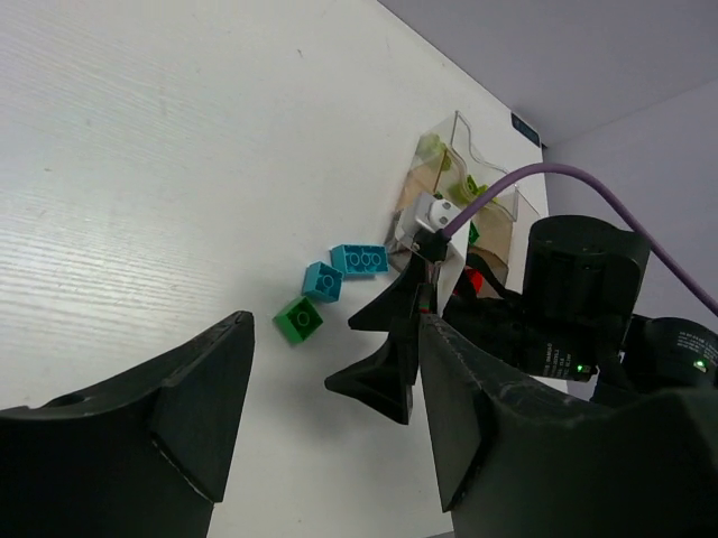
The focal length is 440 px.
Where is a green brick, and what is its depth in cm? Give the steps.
Location: (297, 319)
Endpoints: (283, 332), (314, 308)
Apparent span = √((314 - 283)² + (332 - 308)²) = 39 px
Physical span ≈ 3.8 cm
Distance = focal length · physical span / apparent span = 440 · 3.8 / 39 = 42.9 cm
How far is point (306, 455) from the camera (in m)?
0.410
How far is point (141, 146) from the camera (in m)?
0.367
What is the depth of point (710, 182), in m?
0.724
